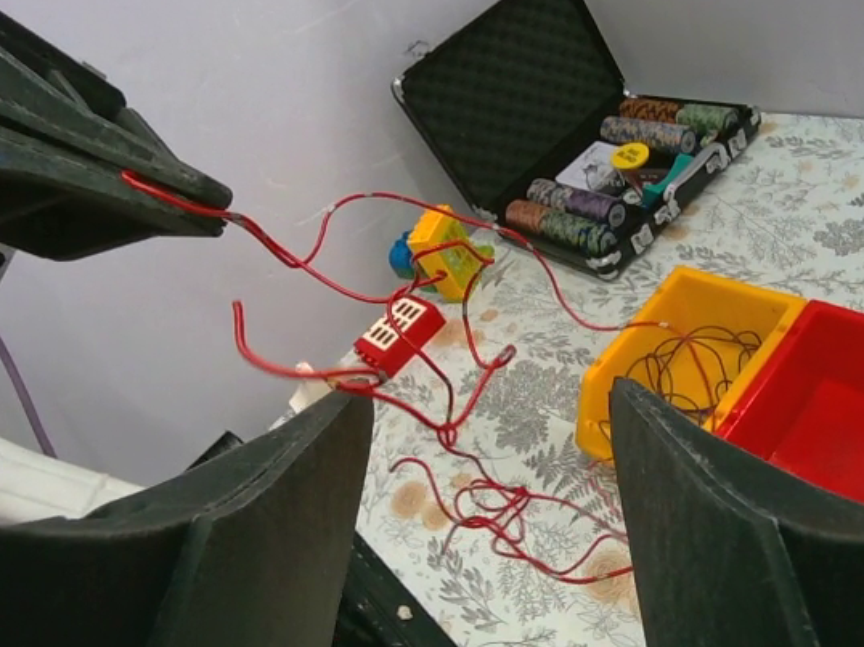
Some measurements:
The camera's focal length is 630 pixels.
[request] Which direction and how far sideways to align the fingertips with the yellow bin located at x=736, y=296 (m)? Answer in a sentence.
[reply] Centering the tool tip on the yellow bin located at x=736, y=296 calls for a sideways translation of 0.200 m to the right.
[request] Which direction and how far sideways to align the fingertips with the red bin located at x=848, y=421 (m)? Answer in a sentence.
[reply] Centering the tool tip on the red bin located at x=848, y=421 calls for a sideways translation of 0.273 m to the right.
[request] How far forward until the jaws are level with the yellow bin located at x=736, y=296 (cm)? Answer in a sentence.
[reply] Along the tool axis, the yellow bin located at x=736, y=296 sits beyond the tool tip by 26.7 cm.
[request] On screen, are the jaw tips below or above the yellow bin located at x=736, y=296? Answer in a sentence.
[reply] In the picture, the jaw tips are below the yellow bin located at x=736, y=296.
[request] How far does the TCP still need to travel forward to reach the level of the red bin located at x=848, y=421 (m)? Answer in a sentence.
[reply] Looking down the gripper's axis, the fingertips are behind the red bin located at x=848, y=421 by 0.166 m.
